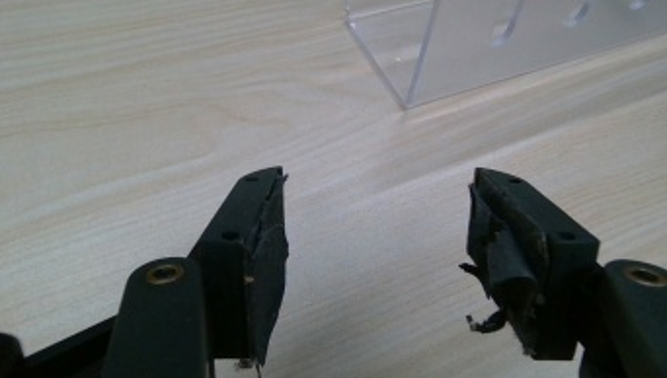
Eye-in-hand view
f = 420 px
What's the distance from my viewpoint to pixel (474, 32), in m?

I'd estimate 0.155 m.

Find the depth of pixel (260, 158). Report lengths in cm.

The camera is 16.8 cm from pixel (260, 158).

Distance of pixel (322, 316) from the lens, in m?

The camera is 0.137 m from pixel (322, 316).

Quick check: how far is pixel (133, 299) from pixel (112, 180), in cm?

Estimated: 11.0 cm.

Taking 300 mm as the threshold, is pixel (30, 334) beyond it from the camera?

No.

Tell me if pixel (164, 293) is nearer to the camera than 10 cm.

Yes.

